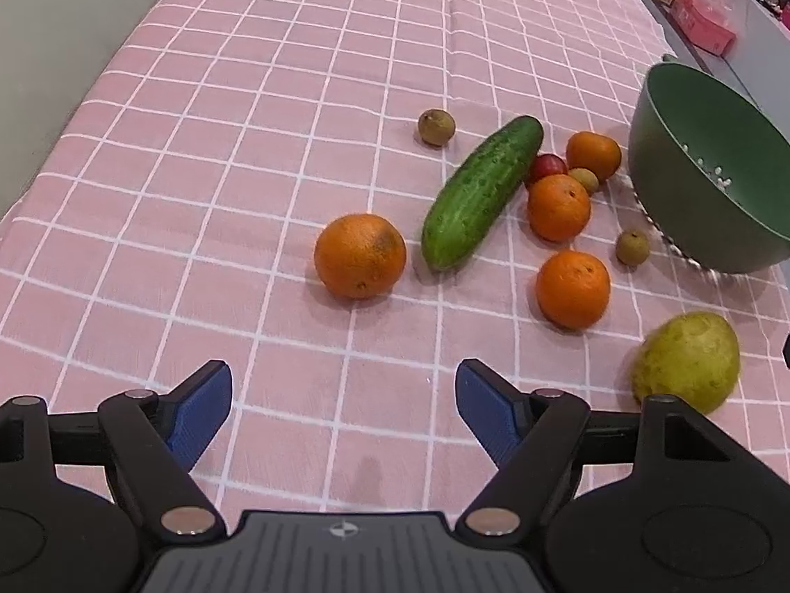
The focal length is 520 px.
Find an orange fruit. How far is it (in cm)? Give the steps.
Pixel: (360, 251)
Edges: (314, 261), (406, 250)
Size in pixels = √((406 - 314)² + (261 - 250)²) = 93 px
Real size ≈ 5.0 cm
Distance from the camera = focal length × real size / size in pixels = 520 × 5.0 / 93 = 28.0 cm
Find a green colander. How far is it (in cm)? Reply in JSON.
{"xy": [685, 128], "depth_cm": 39.7}
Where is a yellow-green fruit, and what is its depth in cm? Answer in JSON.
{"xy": [693, 358], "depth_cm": 23.6}
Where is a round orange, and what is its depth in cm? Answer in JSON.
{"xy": [557, 207], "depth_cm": 31.6}
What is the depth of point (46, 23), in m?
0.429
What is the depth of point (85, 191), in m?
0.315
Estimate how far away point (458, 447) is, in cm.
25.3
